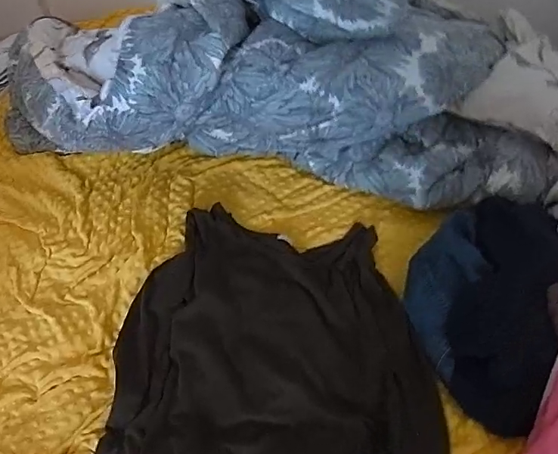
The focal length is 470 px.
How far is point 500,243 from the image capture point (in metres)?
0.690

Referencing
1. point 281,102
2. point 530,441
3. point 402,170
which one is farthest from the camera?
point 402,170

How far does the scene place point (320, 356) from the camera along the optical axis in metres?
0.604

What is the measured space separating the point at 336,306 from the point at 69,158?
22.57 inches

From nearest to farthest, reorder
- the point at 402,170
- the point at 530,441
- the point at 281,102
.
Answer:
the point at 530,441 < the point at 281,102 < the point at 402,170

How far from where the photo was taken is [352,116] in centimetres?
71.4

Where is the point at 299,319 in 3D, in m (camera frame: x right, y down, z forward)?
(0.030, 0.127, 0.641)

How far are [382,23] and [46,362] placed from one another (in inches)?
28.29

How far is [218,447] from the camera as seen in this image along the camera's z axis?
50.7 centimetres

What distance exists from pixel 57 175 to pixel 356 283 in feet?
1.865

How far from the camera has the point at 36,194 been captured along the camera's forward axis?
0.775m

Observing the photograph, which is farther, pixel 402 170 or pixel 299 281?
pixel 402 170

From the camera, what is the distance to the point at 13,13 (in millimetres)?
1199

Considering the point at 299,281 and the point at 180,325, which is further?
the point at 299,281

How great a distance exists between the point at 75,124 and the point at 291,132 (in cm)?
32.8

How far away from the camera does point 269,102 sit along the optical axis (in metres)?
0.675

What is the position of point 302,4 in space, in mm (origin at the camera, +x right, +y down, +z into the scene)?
(61, -363, 700)

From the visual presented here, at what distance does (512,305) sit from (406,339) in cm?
16.5

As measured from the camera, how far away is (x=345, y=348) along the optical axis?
62.2 cm

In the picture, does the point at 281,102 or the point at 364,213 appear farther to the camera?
the point at 364,213

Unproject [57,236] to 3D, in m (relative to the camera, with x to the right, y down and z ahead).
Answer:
(-0.366, 0.007, 0.716)

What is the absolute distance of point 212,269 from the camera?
2.164ft

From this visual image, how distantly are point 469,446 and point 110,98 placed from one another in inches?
26.74
